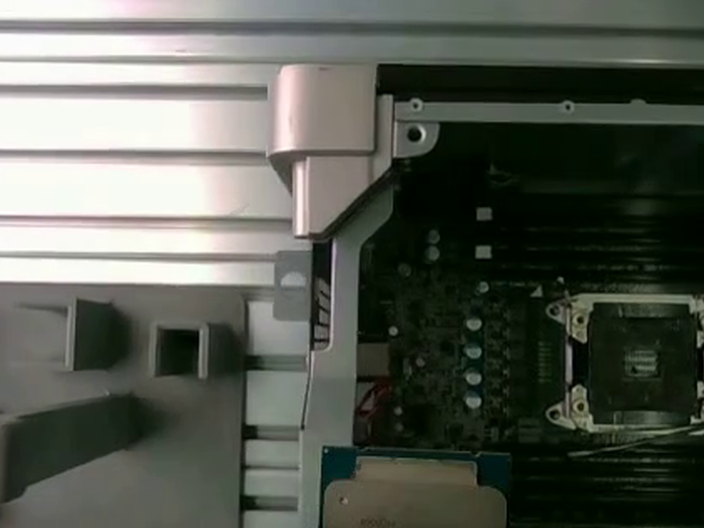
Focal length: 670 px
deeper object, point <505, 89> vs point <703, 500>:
Point <703, 500>
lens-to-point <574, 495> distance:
34 cm
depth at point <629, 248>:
36 cm
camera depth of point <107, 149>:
40 cm
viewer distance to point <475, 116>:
22 cm
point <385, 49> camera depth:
40 cm
